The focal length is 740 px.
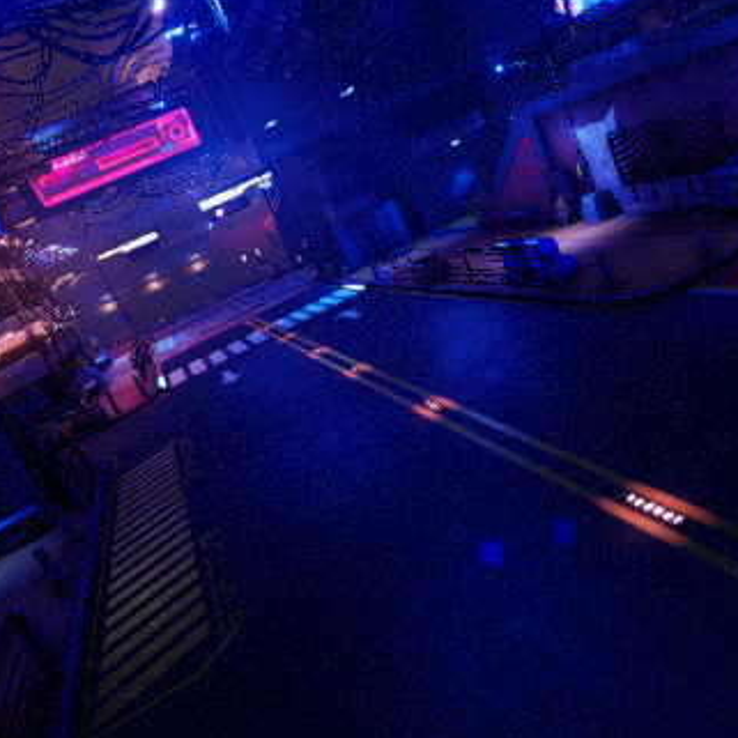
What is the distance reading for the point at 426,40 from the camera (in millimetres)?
42369

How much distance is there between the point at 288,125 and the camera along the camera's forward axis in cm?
4010

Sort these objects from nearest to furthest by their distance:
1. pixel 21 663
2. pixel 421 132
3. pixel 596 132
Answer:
1. pixel 21 663
2. pixel 596 132
3. pixel 421 132

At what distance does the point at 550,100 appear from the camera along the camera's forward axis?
26.1 meters

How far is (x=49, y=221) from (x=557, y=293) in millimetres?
49053

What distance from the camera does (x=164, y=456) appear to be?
22531 millimetres

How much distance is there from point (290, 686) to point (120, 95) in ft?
168

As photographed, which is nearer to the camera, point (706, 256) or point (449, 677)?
point (449, 677)

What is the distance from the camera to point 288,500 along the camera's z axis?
14779 mm

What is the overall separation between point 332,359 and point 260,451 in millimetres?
6753

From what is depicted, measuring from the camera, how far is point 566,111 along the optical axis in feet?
81.8

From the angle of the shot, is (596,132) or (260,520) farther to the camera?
(596,132)

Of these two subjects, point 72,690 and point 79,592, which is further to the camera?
point 79,592

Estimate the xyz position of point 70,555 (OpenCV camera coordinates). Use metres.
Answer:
(-6.65, 4.22, 17.02)

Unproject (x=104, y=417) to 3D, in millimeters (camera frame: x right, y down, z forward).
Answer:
(-10883, 2077, 31649)

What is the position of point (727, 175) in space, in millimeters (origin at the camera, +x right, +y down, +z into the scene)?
(9205, -4919, 18288)

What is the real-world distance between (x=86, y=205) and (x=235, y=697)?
177 ft

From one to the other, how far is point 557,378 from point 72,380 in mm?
36920

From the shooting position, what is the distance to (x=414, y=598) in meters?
9.52

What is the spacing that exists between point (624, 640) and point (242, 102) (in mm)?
37252

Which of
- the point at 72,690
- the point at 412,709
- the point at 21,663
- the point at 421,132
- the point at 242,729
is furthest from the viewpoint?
the point at 421,132

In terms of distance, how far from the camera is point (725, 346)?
40.6 feet

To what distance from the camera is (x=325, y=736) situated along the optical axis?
787 cm
